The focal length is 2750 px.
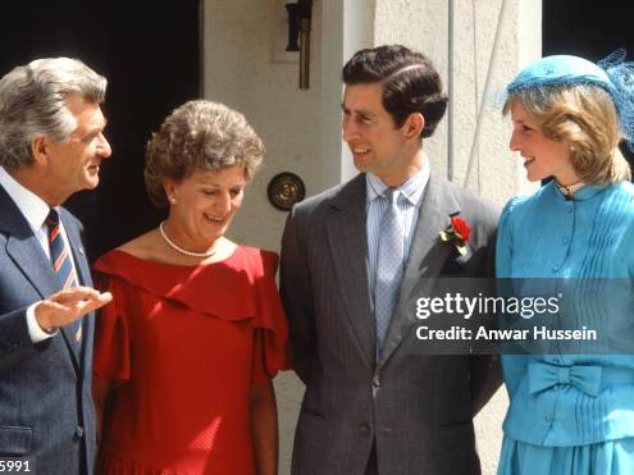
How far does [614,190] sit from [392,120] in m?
0.87

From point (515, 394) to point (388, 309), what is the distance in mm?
422

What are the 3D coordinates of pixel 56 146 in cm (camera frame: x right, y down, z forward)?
(-62, -22, 661)

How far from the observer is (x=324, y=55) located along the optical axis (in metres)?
9.62

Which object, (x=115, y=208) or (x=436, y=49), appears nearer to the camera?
(x=436, y=49)

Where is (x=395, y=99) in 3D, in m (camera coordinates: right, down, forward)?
(0.21, -0.38, 7.56)

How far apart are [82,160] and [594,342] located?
1339mm

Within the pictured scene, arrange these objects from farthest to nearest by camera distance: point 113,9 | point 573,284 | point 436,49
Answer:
point 113,9 > point 436,49 > point 573,284

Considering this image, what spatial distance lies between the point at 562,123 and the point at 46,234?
4.27 feet

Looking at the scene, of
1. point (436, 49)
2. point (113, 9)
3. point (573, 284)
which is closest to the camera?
point (573, 284)

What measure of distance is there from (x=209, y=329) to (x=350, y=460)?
511 millimetres

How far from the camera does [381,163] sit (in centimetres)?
754

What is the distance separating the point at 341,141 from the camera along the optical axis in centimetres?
924

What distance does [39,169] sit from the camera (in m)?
6.61

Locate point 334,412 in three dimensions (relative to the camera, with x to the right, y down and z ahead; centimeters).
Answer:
(5, 47, 736)

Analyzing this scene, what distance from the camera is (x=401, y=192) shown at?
25.0 feet

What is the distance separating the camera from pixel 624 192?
689 cm

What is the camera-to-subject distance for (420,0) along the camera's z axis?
9.28 m

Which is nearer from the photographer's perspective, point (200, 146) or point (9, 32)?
point (200, 146)

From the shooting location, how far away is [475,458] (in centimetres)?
751

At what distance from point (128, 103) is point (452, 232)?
587cm

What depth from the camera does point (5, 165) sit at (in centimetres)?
655

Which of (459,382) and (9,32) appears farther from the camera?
(9,32)
